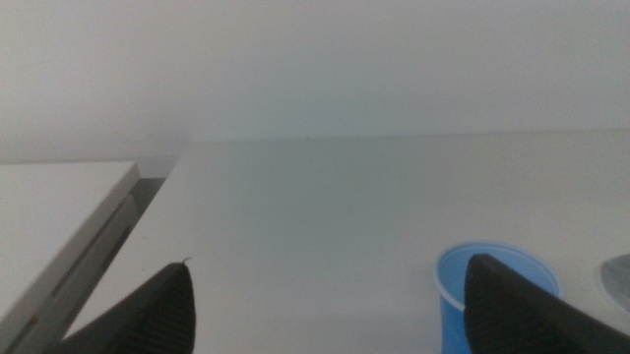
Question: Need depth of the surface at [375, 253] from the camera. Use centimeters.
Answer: 40.0 centimeters

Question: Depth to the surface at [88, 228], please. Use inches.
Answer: 18.8 inches

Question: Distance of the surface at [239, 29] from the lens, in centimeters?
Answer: 57.3 centimeters

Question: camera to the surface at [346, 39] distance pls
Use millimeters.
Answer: 574 millimeters

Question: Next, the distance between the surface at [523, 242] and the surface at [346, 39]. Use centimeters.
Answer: 32.7 centimeters

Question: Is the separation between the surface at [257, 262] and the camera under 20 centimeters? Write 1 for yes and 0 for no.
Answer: 0

